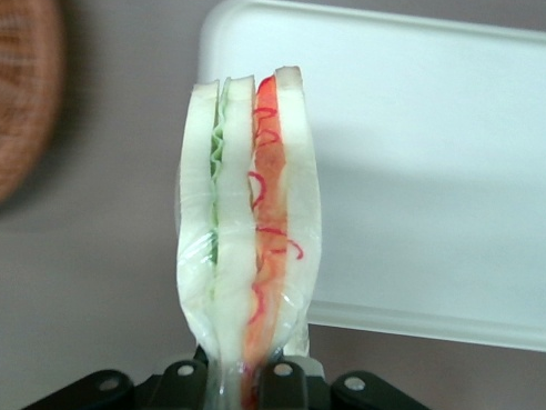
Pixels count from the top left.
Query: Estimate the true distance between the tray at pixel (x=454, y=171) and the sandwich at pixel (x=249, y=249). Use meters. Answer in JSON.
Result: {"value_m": 0.270}
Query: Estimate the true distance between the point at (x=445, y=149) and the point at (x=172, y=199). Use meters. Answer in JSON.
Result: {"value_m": 0.233}
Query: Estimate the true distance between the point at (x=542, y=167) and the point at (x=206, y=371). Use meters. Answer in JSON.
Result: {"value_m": 0.339}
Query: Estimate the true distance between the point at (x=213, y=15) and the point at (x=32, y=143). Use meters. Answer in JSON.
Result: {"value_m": 0.164}
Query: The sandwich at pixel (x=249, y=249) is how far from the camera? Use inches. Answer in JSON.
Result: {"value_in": 5.4}
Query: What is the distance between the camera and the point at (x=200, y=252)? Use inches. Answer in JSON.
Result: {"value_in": 5.5}
